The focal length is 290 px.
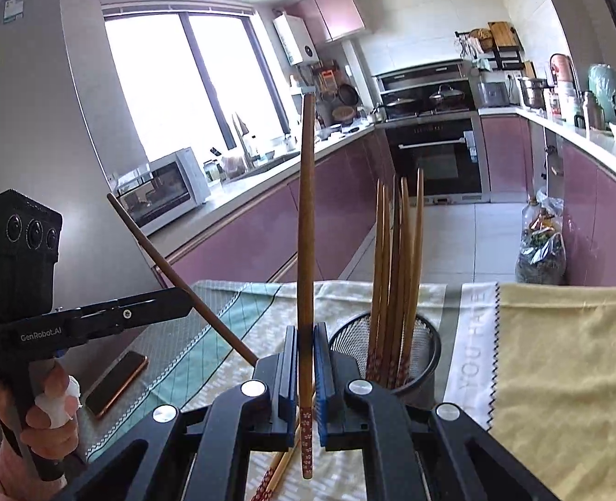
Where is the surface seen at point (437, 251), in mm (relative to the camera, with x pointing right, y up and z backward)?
(854, 1, -1733)

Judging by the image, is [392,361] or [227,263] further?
[227,263]

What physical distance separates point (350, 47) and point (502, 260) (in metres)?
2.40

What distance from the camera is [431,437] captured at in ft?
0.20

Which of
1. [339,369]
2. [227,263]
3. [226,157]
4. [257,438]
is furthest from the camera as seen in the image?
[226,157]

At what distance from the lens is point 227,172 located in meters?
1.62

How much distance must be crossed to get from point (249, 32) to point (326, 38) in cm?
73.9

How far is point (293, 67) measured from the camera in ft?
7.32

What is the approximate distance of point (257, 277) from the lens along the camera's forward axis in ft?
3.62

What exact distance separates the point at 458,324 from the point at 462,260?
147.8 centimetres

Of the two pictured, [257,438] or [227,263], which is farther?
[227,263]

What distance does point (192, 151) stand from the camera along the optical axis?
108.6 centimetres

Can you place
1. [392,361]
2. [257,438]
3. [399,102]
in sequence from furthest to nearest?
[399,102]
[392,361]
[257,438]

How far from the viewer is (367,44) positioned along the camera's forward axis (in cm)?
227.1

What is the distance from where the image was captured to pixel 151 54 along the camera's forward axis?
4.175 feet

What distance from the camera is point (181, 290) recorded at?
0.16m

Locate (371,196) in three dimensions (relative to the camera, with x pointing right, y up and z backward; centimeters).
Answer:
(50.3, 42.6, -218.3)

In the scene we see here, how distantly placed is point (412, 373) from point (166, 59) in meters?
2.05

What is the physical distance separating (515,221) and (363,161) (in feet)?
4.12

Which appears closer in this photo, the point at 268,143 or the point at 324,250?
the point at 324,250

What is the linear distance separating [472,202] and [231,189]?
199.8 centimetres

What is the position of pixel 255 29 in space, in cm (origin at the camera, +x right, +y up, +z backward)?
(-45.7, 201.2, -196.7)

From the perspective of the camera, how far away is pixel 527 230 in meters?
1.27
